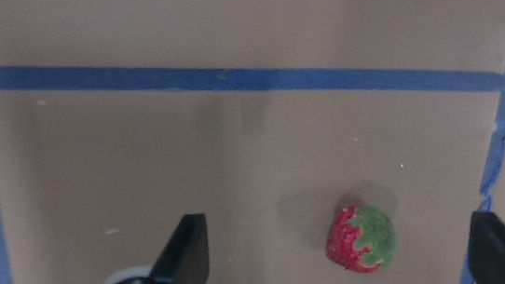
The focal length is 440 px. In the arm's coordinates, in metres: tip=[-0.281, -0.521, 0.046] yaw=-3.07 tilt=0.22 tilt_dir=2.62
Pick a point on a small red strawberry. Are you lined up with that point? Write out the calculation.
Small red strawberry: pixel (361, 240)
Spot straight below the gripper: (312, 166)
Gap right in the image ~ 0.017 m
Gap up in the image ~ -0.026 m
Image right, in the arm's axes = (cos(yaw), sin(yaw)) = (cos(-3.07), sin(-3.07)) = (-0.997, -0.072)
Image up, in the arm's axes = (-sin(yaw), cos(yaw)) = (0.072, -0.997)
Move = gap right * image right + gap up * image up = 0.017 * (-0.997, -0.072) + (-0.026) * (0.072, -0.997) = (-0.019, 0.025) m
New position = tip + move = (-0.281, -0.521) + (-0.019, 0.025) = (-0.300, -0.496) m
Length of the move = sqrt((-0.019)**2 + 0.025**2) = 0.031 m
Lined up (within 0.02 m)? 0.031 >= 0.02, so no
